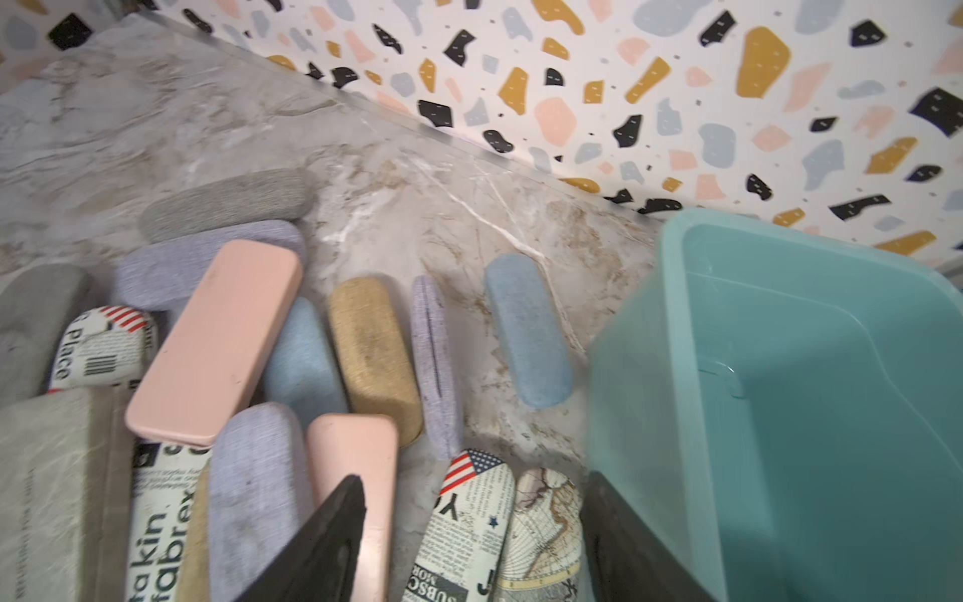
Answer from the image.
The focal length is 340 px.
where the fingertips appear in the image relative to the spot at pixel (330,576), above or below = Above.
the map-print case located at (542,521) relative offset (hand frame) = 5.3 centimetres to the right, 17.9 centimetres down, 10.5 centimetres forward.
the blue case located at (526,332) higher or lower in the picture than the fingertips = Higher.
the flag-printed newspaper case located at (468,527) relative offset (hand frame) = 0.6 centimetres to the left, 17.6 centimetres down, 9.8 centimetres forward.
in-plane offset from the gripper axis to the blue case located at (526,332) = 4.9 centimetres to the right, 8.7 centimetres down.
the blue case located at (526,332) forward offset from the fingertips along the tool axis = 22.0 centimetres.
